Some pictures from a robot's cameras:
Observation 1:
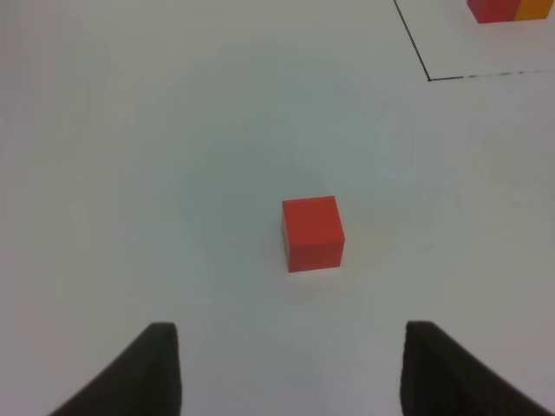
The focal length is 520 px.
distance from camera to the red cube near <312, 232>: 353 millimetres.
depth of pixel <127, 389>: 89 millimetres.
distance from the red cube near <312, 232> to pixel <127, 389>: 268 millimetres.
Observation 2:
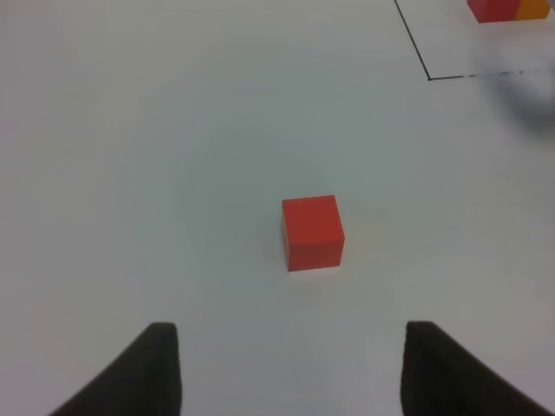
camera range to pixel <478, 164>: 451 millimetres.
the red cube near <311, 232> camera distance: 352 millimetres.
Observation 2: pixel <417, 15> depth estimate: 596 millimetres.
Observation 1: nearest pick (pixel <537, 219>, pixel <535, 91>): Pixel <537, 219>.
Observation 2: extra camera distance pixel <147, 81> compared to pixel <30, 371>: 191 millimetres.
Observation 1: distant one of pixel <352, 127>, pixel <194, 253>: Pixel <352, 127>.
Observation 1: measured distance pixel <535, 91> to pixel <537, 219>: 166 millimetres.
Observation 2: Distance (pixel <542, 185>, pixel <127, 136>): 355 millimetres.
